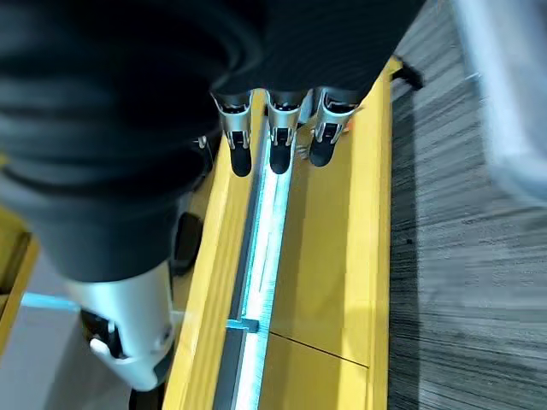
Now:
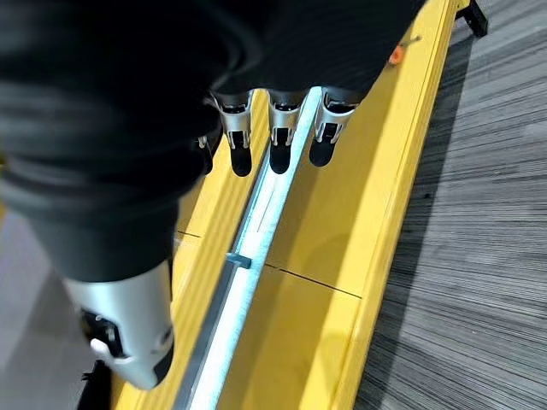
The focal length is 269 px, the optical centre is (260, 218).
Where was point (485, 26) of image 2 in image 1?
[420, 80]
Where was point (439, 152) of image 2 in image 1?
[409, 198]
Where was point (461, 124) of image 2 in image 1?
[422, 170]
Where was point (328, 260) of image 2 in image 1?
[329, 329]
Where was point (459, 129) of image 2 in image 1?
[421, 174]
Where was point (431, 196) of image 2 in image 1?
[412, 242]
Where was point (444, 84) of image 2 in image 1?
[396, 135]
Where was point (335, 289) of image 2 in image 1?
[342, 359]
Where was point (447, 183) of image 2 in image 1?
[424, 227]
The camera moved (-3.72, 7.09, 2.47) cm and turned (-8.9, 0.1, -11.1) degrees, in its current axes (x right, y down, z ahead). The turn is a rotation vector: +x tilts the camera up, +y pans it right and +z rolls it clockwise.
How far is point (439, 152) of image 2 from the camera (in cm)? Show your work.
Match in image 1: (409, 198)
Lens distortion: small
With the camera's turn undone = (409, 198) rotated by (8.9, -0.1, 11.1) degrees = (416, 185)
Disparity in y = 185 − 152 = 33 px
Pixels from centre = 185 − 218 = -33 px
Depth = (focal length × move down − pixels from centre × move ahead) / disparity = (269 × 7.09 − (-33) × 2.47) / 33 = (1907.21 − (-81.51)) / 33 = 1988.72 / 33 = 60.3 cm
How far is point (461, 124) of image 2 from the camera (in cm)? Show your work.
Match in image 1: (422, 170)
Lens distortion: small
With the camera's turn undone = (422, 170) rotated by (8.9, -0.1, 11.1) degrees = (437, 159)
Disparity in y = 159 − 124 = 35 px
Pixels from centre = 159 − 218 = -59 px
Depth = (focal length × move down − pixels from centre × move ahead) / disparity = (269 × 7.09 − (-59) × 2.47) / 35 = (1907.21 − (-145.73)) / 35 = 2052.94 / 35 = 58.7 cm
